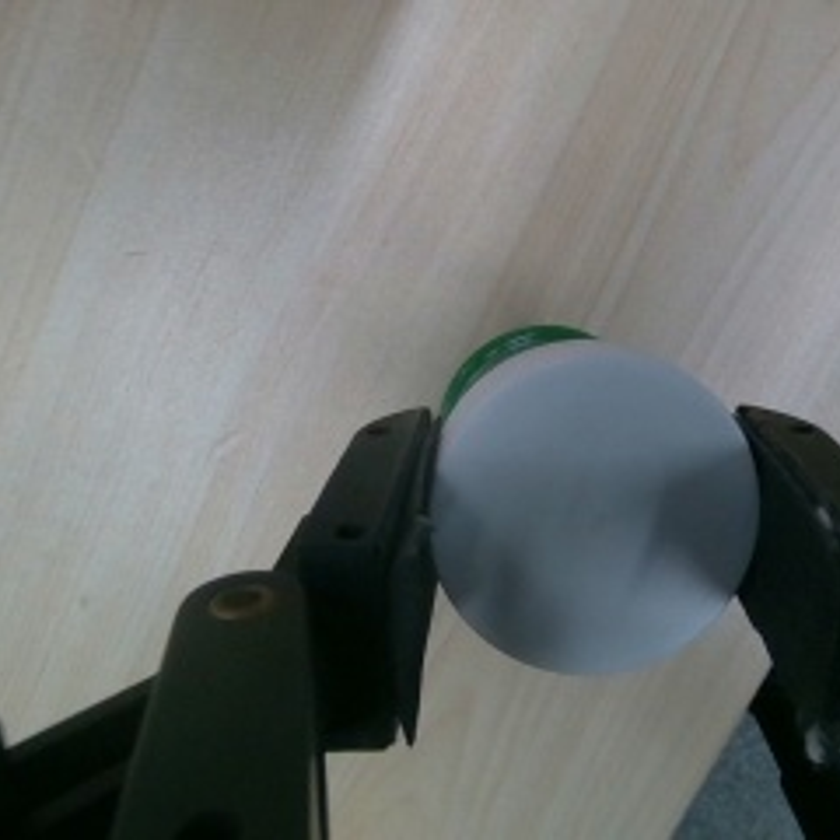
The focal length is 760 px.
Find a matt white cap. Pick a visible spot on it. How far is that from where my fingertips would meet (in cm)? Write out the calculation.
Where the fingertips would meet: at (576, 470), depth ≈ 11.4 cm
Matt white cap: at (593, 526), depth ≈ 9.1 cm
Ahead = object depth - fingertip depth = 9.1 - 11.4 = -2.3 cm
Right of the fingertips ≈ 0.0 cm
Down from the fingertips ≈ 0.5 cm
Total distance = sqrt(ahead^2 + right^2 + down^2) = sqrt((-2.3)^2 + 0.0^2 + 0.5^2) = 2.4 cm
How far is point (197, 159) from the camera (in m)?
0.153
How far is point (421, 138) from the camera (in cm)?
15.8
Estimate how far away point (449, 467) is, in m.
0.092
